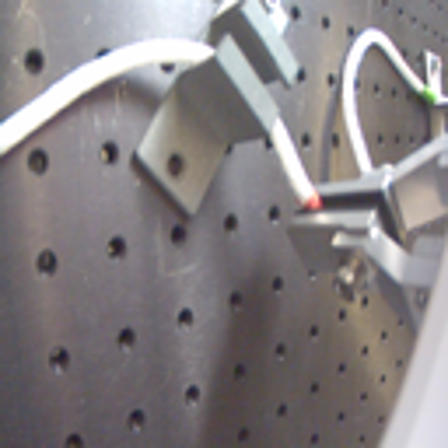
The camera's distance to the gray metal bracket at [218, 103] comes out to 5 inches.
